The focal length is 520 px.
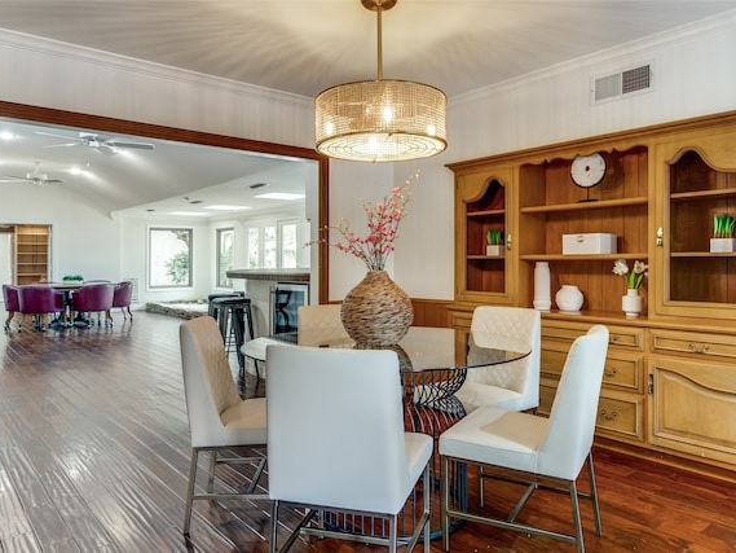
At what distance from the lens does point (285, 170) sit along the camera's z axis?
256 inches

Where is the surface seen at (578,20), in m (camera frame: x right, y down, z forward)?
(1.20, -1.46, 2.99)

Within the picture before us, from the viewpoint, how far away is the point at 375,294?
2538 mm

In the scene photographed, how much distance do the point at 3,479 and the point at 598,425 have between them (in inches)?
139

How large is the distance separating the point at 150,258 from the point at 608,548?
41.4ft

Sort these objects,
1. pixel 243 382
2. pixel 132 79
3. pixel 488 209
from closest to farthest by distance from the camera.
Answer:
1. pixel 132 79
2. pixel 488 209
3. pixel 243 382

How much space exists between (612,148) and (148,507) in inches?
134

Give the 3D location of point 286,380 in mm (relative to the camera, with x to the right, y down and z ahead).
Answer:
(-266, 338, 1702)

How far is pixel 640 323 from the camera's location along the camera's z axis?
315 centimetres

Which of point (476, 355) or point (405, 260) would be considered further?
point (405, 260)

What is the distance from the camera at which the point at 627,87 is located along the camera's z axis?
3.43 meters

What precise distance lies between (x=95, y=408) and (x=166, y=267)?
30.9 ft

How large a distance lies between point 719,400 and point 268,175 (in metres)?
5.64

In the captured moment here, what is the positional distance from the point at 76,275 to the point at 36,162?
3.80 meters

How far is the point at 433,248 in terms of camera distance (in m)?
4.66

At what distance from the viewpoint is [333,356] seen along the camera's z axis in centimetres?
163

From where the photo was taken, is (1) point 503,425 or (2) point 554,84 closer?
(1) point 503,425

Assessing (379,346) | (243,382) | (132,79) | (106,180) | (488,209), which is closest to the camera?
(379,346)

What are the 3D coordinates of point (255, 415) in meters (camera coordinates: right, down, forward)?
(-0.52, 0.64, 2.41)

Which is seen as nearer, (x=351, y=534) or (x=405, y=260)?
(x=351, y=534)

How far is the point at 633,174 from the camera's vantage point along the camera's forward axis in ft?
11.7

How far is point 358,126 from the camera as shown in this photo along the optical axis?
2.45 m

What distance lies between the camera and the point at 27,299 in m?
8.82
